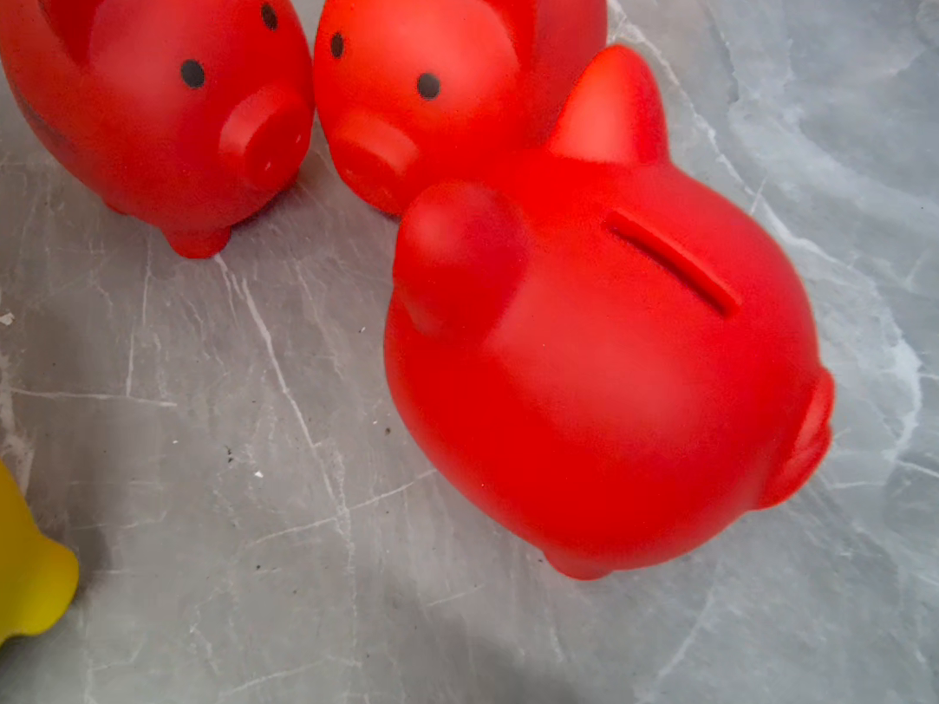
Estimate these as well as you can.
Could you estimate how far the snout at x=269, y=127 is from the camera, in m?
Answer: 0.208 m.
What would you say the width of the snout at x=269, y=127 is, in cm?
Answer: Maybe 3.1 cm.
